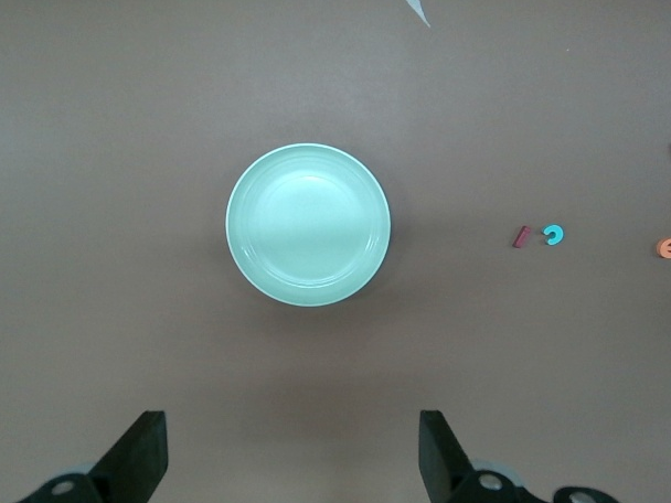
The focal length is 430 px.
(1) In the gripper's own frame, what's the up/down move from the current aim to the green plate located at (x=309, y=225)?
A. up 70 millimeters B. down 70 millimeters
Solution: A
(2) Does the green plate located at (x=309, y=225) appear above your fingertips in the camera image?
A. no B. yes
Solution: B
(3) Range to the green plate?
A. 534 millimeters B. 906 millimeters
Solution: A
